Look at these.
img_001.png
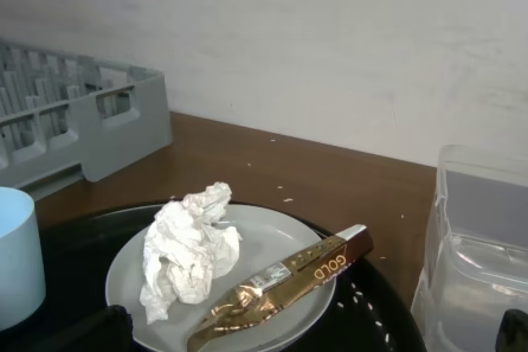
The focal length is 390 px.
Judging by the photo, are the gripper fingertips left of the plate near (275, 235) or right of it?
Right.

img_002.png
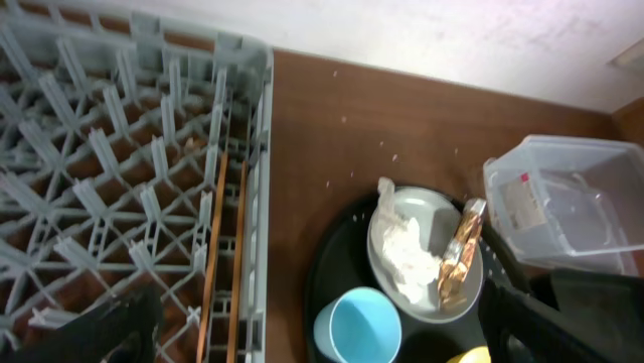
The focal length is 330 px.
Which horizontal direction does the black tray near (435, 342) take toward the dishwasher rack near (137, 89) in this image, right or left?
Left.

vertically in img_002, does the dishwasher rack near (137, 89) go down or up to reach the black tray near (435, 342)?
Down.

